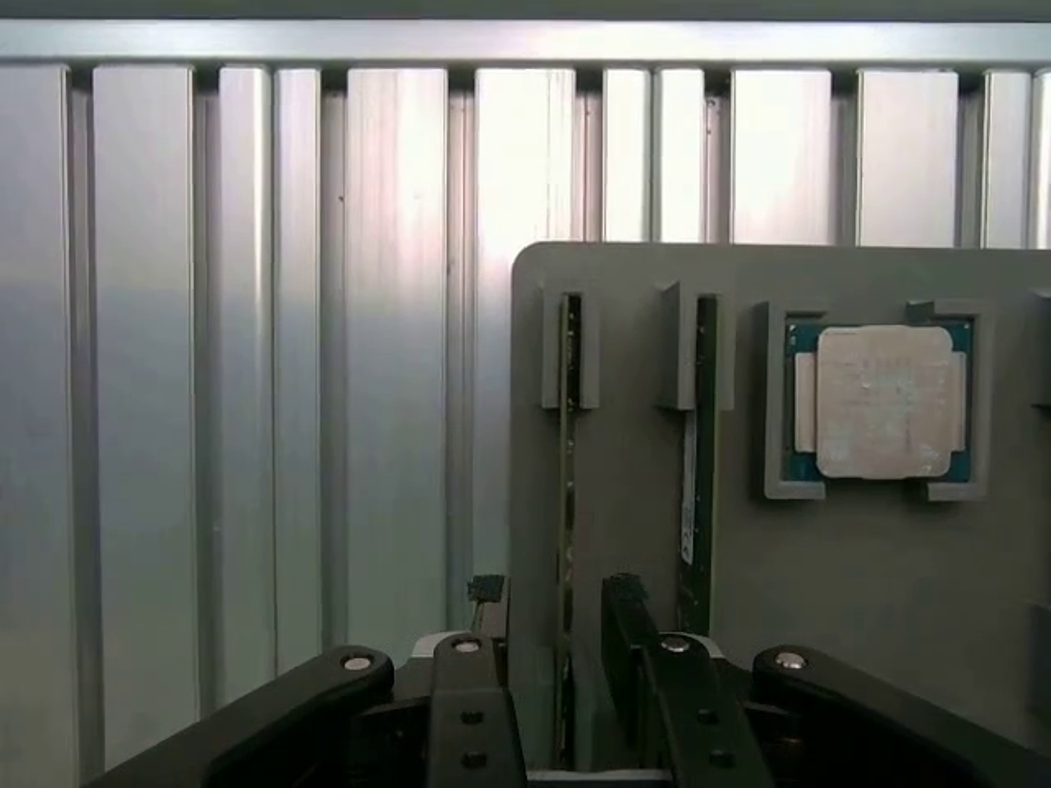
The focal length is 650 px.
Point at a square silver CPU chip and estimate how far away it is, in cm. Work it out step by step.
Position in the image: (889, 409)
Edge pixels: (889, 325), (889, 478)
Size in pixels = 478 - 325 = 153 px
True size ~ 4.3 cm
Depth = focal length * true size / size in pixels = 650 * 4.3 / 153 = 18.3 cm
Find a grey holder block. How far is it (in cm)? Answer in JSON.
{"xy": [972, 311], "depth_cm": 18.3}
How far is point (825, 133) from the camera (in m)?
0.200
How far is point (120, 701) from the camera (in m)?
0.206
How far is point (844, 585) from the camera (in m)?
0.195
